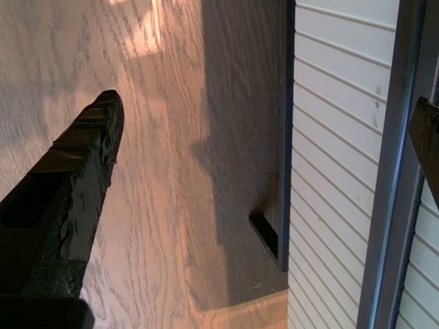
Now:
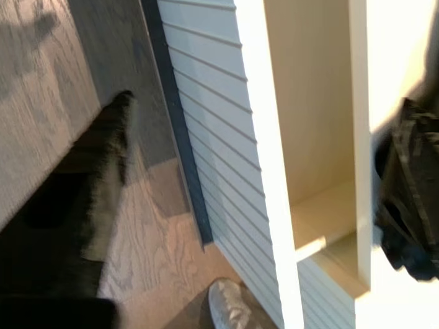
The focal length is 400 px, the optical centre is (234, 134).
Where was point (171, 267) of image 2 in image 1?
out of view
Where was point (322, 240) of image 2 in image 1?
out of view
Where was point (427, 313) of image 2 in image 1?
out of view
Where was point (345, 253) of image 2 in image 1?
out of view
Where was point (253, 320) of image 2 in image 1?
out of view
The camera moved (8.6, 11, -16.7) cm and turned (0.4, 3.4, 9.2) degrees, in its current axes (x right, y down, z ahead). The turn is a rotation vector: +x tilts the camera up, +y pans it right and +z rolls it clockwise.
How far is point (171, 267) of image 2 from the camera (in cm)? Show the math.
In image 1: out of view, so can't triangulate
Depth by eye ~ 78.1 cm
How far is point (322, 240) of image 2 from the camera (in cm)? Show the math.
In image 1: out of view, so can't triangulate
Depth by eye ~ 39.3 cm
